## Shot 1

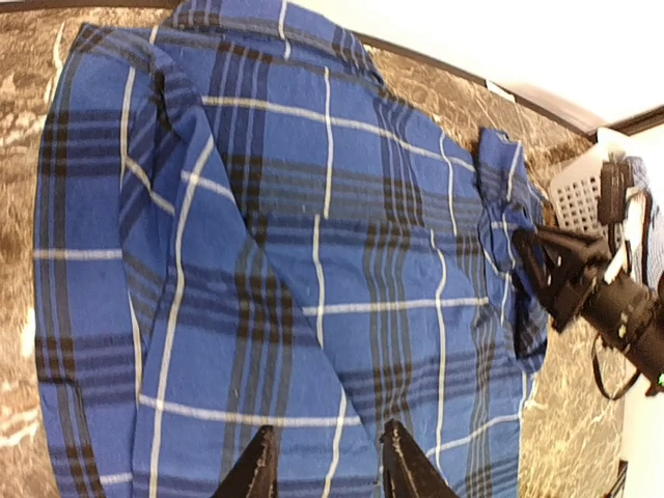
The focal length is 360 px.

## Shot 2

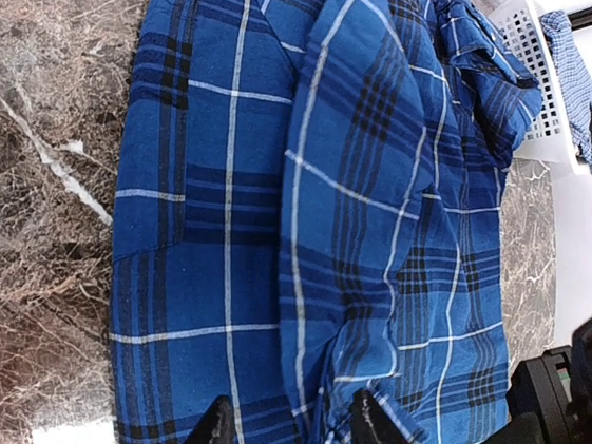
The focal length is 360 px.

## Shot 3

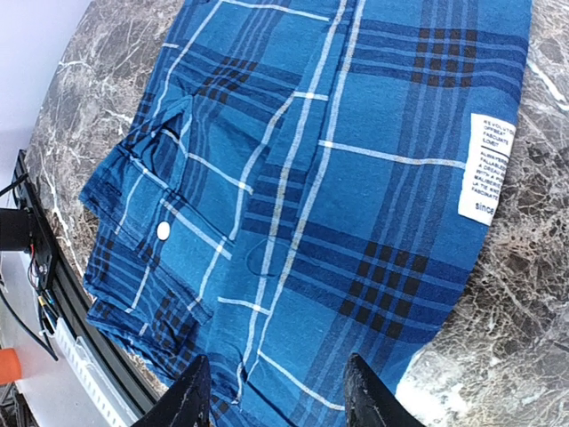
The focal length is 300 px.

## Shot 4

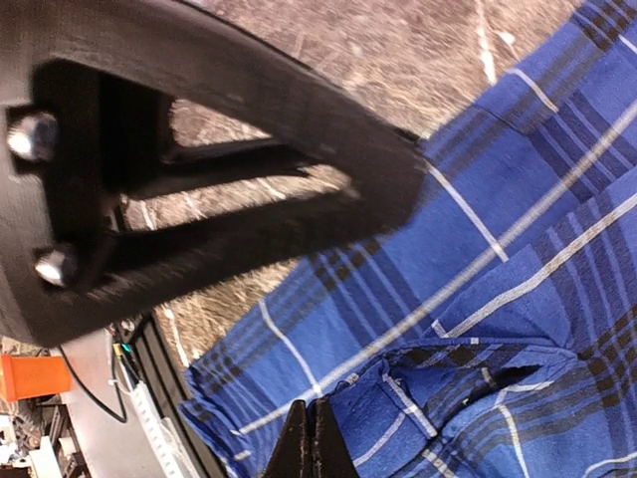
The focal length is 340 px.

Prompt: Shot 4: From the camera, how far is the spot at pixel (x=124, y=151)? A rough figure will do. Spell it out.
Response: Nine centimetres.

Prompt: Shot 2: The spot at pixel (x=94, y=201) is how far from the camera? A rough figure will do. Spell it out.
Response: Fifteen centimetres.

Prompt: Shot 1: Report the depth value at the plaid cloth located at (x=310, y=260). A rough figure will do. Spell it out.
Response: Twenty-three centimetres.

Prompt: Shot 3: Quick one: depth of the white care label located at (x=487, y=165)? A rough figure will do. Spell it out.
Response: Eleven centimetres.

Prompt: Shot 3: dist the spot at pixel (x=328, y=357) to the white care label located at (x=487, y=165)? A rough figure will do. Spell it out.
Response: Twelve centimetres.

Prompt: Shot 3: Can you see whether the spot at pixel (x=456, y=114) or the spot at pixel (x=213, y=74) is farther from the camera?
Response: The spot at pixel (x=213, y=74).

